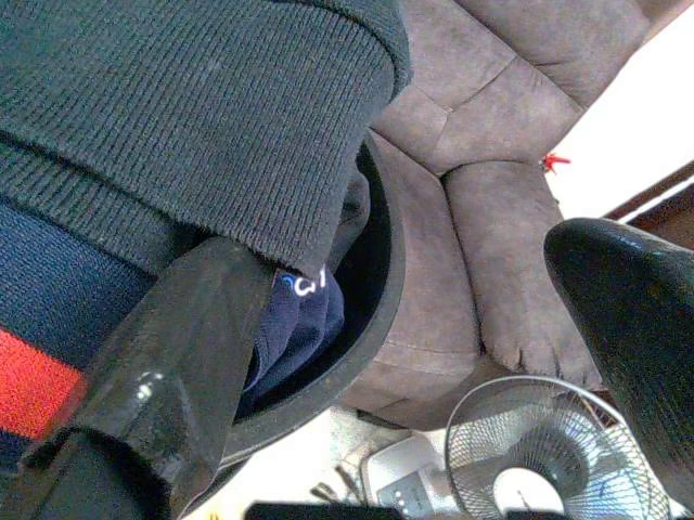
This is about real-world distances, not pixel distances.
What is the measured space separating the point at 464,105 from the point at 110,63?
0.953m

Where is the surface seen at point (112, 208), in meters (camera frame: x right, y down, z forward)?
(-0.046, -0.009, 0.086)

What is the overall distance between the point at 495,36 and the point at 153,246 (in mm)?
1006

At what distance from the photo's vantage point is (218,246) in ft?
0.249

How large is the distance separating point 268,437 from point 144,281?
0.238 feet

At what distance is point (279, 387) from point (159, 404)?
0.118 meters

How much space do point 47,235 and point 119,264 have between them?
0.014 m

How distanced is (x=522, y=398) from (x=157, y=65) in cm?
81.5

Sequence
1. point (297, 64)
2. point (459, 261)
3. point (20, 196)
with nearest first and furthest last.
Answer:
point (20, 196) → point (297, 64) → point (459, 261)

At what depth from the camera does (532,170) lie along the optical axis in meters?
1.046

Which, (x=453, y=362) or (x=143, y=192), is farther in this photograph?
(x=453, y=362)

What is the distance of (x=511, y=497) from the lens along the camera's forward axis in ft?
2.303

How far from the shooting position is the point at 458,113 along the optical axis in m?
0.953

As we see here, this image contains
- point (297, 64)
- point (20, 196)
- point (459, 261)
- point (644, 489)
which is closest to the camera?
point (20, 196)

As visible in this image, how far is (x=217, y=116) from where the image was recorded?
0.094m

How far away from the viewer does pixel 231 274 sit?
73 mm

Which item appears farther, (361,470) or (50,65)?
(361,470)

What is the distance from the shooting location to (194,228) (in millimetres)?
80

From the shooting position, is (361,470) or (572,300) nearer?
(572,300)

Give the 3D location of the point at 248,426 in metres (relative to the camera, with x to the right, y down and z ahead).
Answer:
(-0.028, 0.049, 0.126)

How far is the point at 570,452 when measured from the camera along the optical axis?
714 millimetres

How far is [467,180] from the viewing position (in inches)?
39.38

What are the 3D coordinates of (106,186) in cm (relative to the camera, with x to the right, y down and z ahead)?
(-4.7, -1.3, 8.6)
